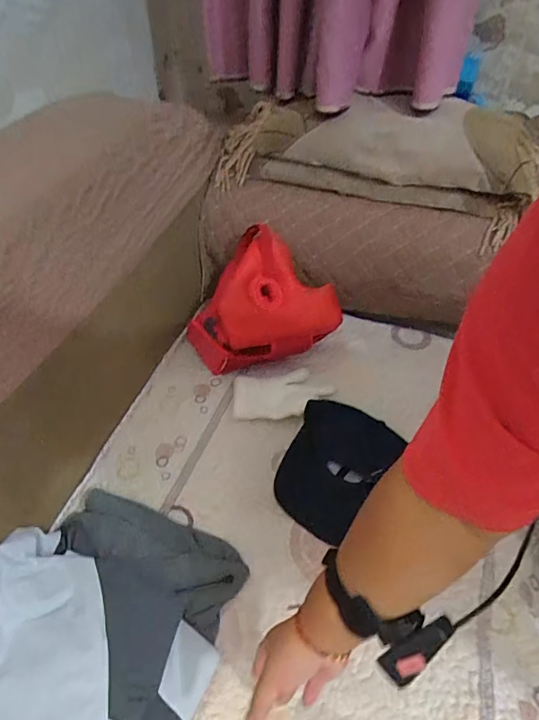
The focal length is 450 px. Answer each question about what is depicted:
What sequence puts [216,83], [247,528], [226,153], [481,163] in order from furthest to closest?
[216,83] → [226,153] → [481,163] → [247,528]

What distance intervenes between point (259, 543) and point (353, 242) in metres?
0.66

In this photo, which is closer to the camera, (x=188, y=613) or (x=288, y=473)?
(x=188, y=613)

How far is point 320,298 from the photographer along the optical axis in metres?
0.93

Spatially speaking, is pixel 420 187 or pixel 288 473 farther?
pixel 420 187

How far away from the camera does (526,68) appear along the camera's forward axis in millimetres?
1077

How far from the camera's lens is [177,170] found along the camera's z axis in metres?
0.93

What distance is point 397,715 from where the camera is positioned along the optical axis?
53.4 centimetres

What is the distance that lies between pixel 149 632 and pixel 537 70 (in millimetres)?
1398

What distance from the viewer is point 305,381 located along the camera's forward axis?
88.2 centimetres

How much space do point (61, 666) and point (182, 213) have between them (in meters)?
0.84

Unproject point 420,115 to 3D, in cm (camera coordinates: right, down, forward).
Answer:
(33.9, -54.9, 100.5)

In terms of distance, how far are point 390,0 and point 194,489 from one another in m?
0.99

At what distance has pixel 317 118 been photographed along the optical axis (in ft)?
3.36

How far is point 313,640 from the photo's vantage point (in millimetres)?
427

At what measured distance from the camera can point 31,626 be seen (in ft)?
1.83

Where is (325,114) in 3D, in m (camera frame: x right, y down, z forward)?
(0.130, -0.570, 1.041)

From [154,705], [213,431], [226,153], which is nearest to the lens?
[154,705]

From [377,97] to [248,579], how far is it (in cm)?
104.5

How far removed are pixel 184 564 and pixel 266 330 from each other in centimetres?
44.2

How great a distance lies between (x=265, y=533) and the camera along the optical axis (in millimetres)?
684

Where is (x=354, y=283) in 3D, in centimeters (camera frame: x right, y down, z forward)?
(17.9, -16.2, 94.6)

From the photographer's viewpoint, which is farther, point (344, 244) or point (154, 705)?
point (344, 244)
